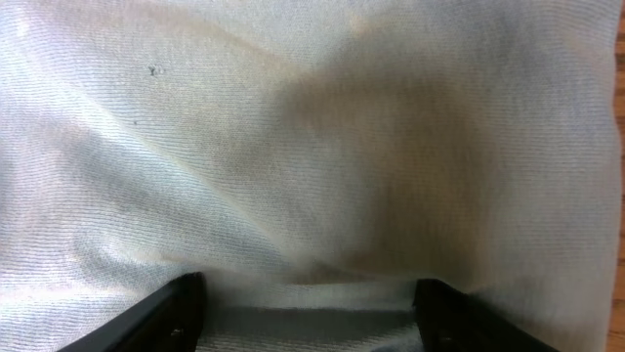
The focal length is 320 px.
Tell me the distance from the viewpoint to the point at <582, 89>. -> 84 millimetres
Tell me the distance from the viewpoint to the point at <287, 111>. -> 91 millimetres
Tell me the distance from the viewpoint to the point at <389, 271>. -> 94 millimetres
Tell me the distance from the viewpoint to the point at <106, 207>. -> 97 millimetres
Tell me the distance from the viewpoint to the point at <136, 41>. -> 95 millimetres
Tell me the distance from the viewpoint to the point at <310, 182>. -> 90 millimetres
